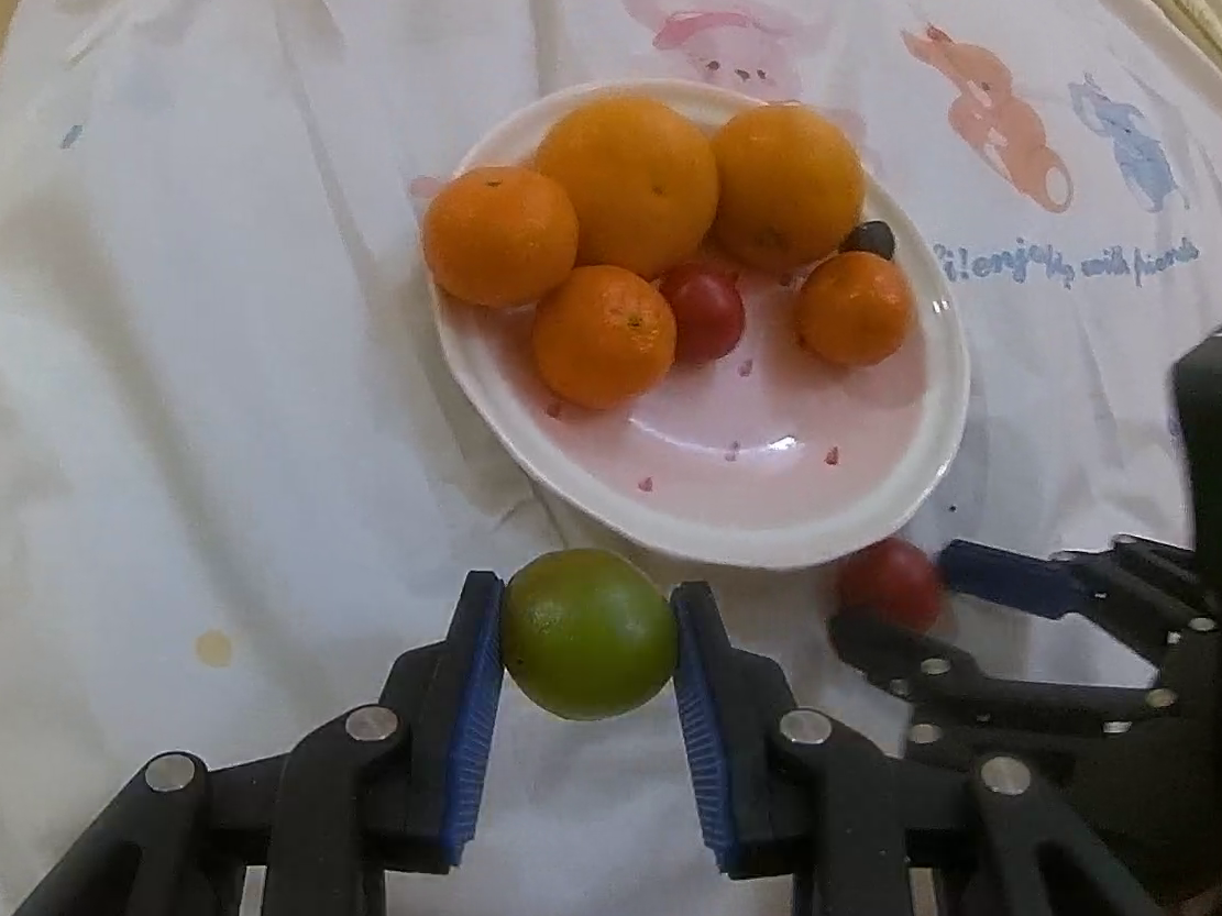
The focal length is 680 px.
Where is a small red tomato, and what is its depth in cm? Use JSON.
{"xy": [705, 316], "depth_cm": 21.6}
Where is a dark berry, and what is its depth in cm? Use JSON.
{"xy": [873, 239], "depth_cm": 23.7}
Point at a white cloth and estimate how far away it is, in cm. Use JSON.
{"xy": [230, 338], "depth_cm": 18.3}
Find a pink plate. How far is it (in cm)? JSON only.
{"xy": [824, 536], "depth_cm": 19.4}
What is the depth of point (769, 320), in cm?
24.9
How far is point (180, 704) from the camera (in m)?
0.144
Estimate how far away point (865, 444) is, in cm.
22.7
